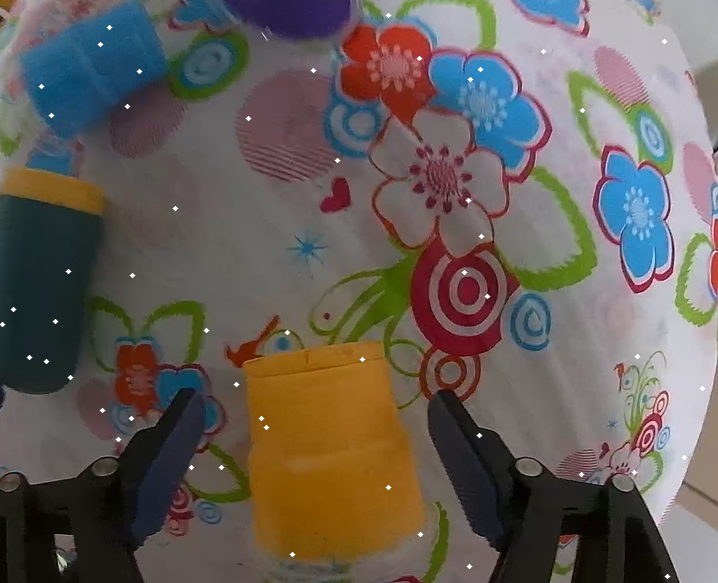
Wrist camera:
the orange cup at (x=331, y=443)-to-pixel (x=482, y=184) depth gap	5.2 cm
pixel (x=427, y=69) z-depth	16.3 cm
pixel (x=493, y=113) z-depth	16.3 cm
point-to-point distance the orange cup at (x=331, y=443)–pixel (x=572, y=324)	13.5 cm
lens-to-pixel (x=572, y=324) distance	16.3 cm
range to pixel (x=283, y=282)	16.0 cm
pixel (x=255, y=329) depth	16.0 cm
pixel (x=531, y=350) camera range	16.2 cm
